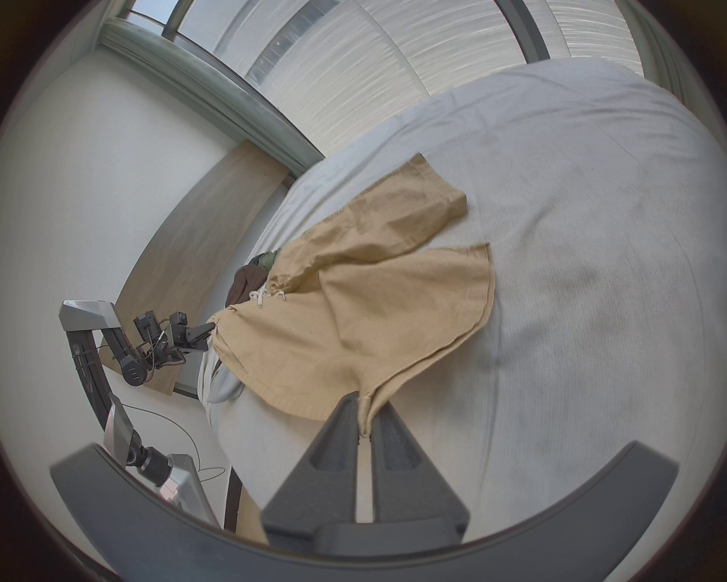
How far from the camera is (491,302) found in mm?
160

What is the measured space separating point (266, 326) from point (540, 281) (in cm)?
34.9

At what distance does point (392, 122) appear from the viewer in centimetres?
68.4

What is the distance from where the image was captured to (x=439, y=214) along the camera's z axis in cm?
23.5

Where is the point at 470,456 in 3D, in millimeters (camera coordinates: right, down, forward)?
(87, 132, 115)

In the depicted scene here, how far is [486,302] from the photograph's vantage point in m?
0.16

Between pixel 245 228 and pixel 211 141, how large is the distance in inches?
26.81

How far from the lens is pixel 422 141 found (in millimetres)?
414

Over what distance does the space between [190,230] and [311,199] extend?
667mm

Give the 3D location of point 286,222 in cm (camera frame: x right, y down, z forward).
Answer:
(-31.9, -28.5, 76.4)

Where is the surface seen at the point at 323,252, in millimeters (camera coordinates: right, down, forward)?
(-63, -62, 311)

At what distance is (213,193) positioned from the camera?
85.7cm

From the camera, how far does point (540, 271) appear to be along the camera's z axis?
0.14 m

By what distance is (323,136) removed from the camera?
3.380ft

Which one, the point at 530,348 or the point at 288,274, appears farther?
the point at 288,274

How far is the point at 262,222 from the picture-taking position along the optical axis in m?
1.10

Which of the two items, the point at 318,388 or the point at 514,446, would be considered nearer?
the point at 514,446

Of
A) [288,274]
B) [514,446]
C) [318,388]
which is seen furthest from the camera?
[288,274]

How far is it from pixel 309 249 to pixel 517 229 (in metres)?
0.38

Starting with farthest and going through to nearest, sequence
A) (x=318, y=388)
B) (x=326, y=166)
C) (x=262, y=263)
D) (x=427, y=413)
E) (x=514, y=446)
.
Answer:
1. (x=326, y=166)
2. (x=262, y=263)
3. (x=318, y=388)
4. (x=427, y=413)
5. (x=514, y=446)

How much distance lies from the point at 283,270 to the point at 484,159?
443mm

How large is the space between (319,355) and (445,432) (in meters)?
0.16

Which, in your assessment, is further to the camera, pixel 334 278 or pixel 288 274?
pixel 288 274
